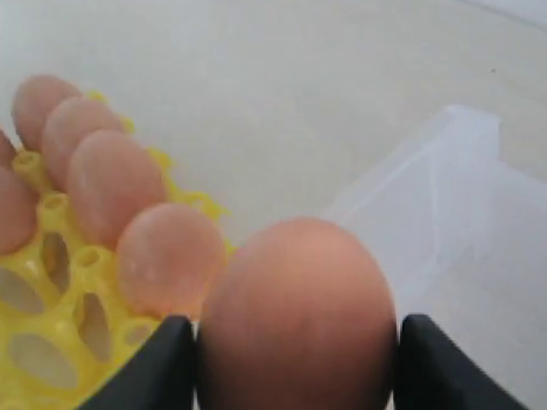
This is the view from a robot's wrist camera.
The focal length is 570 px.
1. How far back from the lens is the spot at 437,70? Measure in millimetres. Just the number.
364
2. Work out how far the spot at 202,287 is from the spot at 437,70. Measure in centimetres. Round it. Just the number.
23
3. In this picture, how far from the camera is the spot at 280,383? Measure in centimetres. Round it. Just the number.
10
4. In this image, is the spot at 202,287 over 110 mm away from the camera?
yep
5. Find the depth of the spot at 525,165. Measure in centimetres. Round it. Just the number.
28
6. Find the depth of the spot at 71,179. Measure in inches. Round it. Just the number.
10
